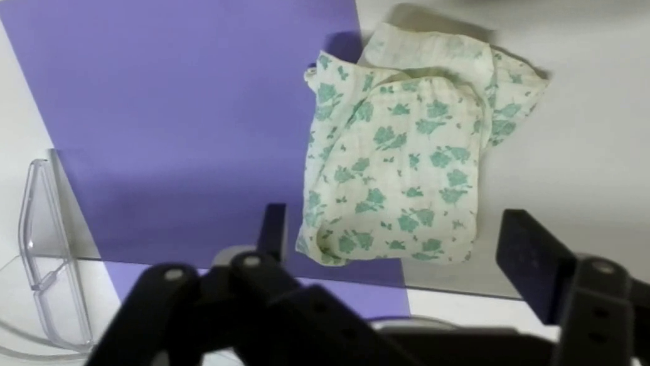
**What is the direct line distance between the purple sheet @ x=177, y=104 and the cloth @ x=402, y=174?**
roughly 17.9 cm

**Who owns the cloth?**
I can't tell who owns it from the photo.

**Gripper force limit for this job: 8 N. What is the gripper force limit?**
8 N.

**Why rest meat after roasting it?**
Resting lets the juices settle so the meat stays moist when it's cut.

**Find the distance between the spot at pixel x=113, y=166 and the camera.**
roughly 37.4 cm

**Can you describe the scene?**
A crumpled, pale cloth with a green leafy print lies between the dark jaws of a gripper. It rests partly on a flat purple area and partly on a greyish-white surface. A clear plastic item with a frame-like shape sits at the left edge.

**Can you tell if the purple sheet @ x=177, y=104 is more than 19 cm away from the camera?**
yes

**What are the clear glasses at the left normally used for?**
Protecting the eyes.

